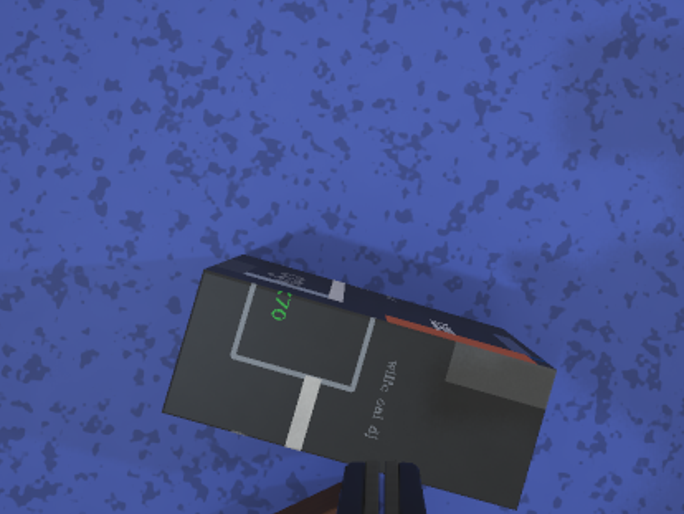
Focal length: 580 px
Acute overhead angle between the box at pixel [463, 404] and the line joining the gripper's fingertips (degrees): 16°
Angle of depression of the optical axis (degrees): 86°
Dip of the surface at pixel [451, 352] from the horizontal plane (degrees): 1°
